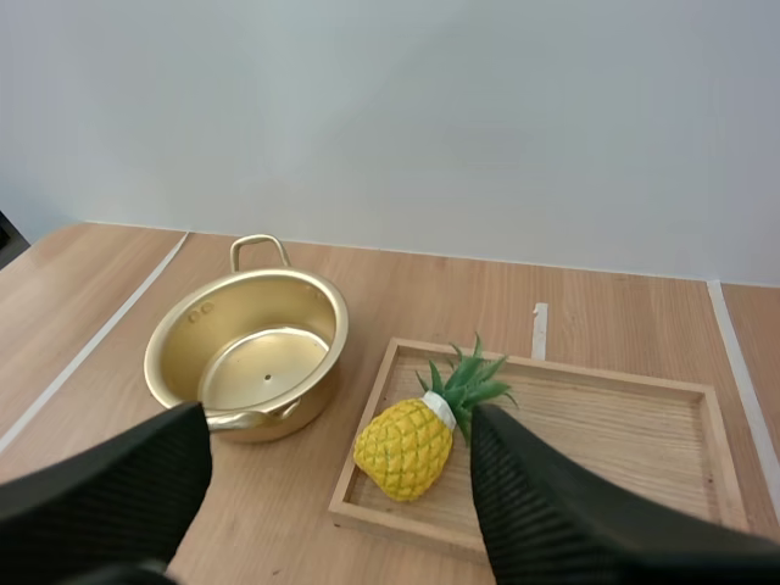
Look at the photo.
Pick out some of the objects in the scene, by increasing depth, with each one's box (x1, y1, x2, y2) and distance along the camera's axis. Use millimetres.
- yellow toy pineapple: [353, 335, 513, 501]; 310 mm
- wooden tray: [329, 339, 747, 562]; 351 mm
- gold metal pot: [144, 235, 349, 441]; 462 mm

